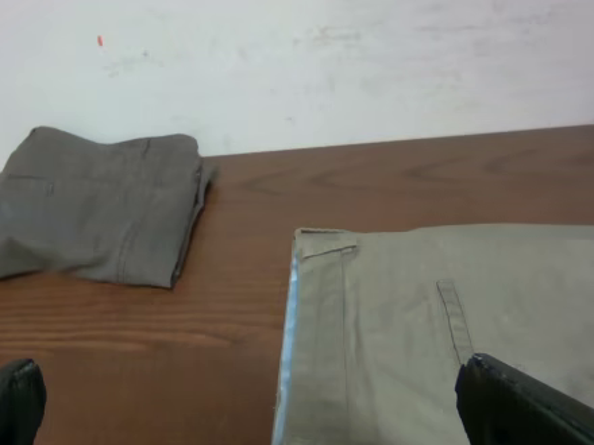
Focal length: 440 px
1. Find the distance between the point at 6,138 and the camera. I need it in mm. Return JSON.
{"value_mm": 543}
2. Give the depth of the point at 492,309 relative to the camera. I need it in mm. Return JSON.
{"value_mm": 343}
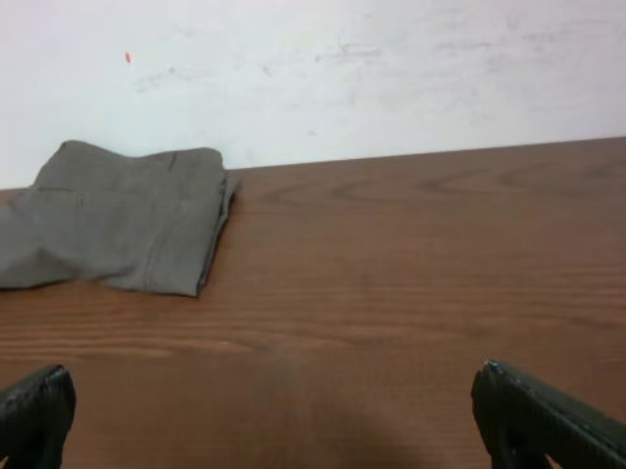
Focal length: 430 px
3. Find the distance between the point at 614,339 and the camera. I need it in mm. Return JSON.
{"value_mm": 319}
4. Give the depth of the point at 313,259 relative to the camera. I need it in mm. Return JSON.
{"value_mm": 413}
